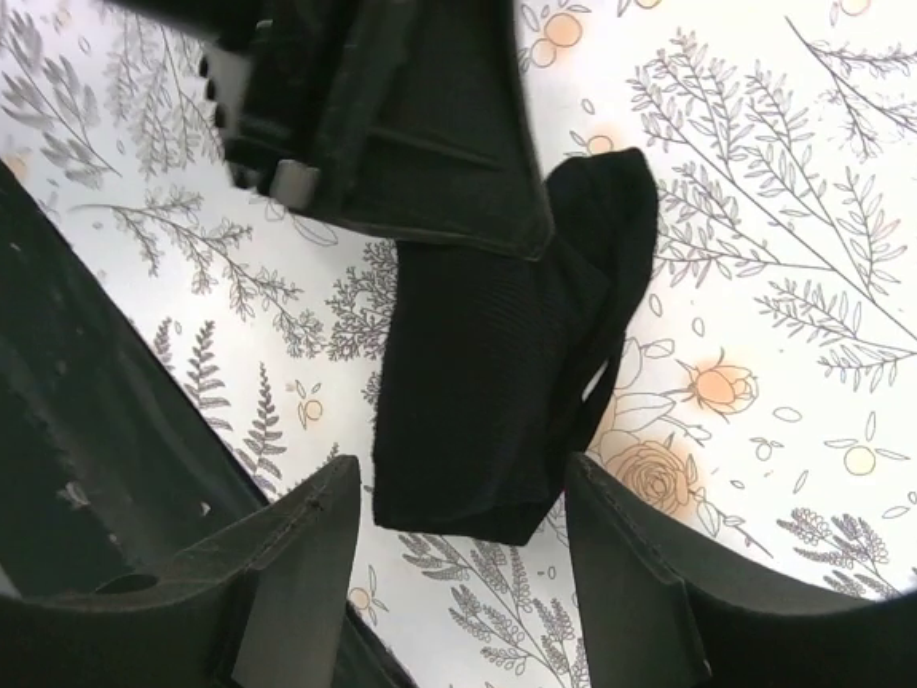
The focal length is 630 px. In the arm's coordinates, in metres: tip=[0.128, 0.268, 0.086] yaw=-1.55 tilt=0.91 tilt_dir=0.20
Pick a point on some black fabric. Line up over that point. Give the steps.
Black fabric: pixel (496, 347)
Where the gripper would land: (485, 460)
Gap right in the image ≈ 0.003 m
Gap up in the image ≈ 0.032 m
Image right, in the arm's axes = (cos(yaw), sin(yaw)) = (cos(-1.55), sin(-1.55)) = (0.021, -1.000)
Image up, in the arm's axes = (-sin(yaw), cos(yaw)) = (1.000, 0.021)
Move = gap right · image right + gap up · image up = 0.003 · (0.021, -1.000) + 0.032 · (1.000, 0.021) = (0.032, -0.002) m
New position = tip + move = (0.128, 0.268) + (0.032, -0.002) = (0.160, 0.266) m
Distance to move = √(0.032² + (-0.002)²) = 0.032 m
Lined up before moving (within 0.02 m)? 0.032 ≥ 0.02, so no
